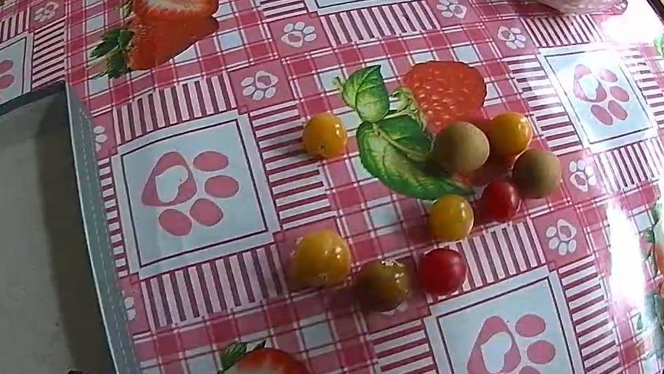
<question>To pick up the yellow cherry tomato seen at column 319, row 263, how wide is it across?</question>
<answer>2.4 cm.</answer>
<question>For this image, determine the depth of the red cherry tomato seen at column 444, row 266.</question>
<answer>18.5 cm.</answer>
